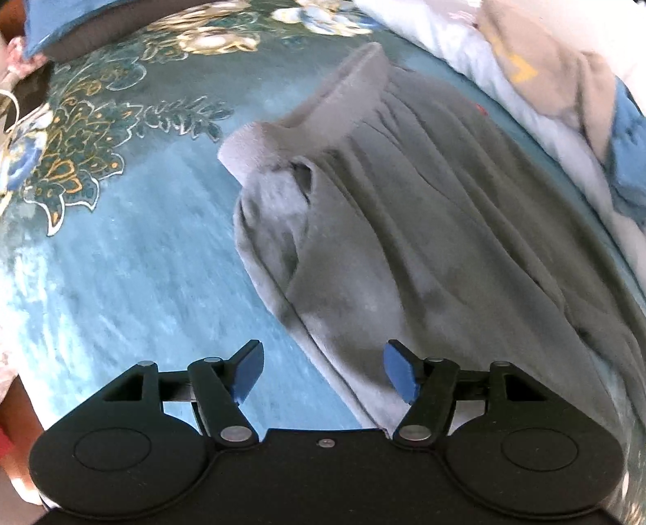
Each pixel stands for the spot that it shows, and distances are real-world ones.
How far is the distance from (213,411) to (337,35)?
1.549ft

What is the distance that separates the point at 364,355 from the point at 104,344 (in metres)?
0.171

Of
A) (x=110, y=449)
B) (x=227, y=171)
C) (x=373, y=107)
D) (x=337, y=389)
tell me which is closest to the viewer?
(x=110, y=449)

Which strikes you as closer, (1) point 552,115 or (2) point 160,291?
(2) point 160,291

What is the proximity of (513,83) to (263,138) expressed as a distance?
1.176 feet

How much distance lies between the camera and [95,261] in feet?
0.596

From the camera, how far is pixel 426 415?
6.4 cm

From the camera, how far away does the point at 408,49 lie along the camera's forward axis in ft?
1.219

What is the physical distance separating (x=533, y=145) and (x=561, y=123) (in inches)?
2.52

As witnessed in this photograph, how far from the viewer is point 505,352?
183 mm

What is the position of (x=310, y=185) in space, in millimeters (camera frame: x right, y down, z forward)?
(-8, -51, 196)

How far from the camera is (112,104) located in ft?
0.805

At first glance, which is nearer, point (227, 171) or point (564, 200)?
point (227, 171)

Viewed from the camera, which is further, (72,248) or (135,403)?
(72,248)

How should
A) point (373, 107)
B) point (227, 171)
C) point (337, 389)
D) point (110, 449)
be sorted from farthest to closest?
point (373, 107) > point (227, 171) > point (337, 389) > point (110, 449)

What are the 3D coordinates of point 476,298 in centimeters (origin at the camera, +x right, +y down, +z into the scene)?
(11.1, 2.6, 20.0)

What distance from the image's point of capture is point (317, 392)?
180mm

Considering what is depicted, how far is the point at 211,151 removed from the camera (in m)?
0.237

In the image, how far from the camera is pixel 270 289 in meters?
0.179

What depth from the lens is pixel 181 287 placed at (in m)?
0.189

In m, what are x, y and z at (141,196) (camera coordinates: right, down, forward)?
(-0.144, -0.053, 0.208)

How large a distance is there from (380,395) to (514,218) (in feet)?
0.725

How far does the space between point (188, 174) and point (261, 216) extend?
8.5 centimetres
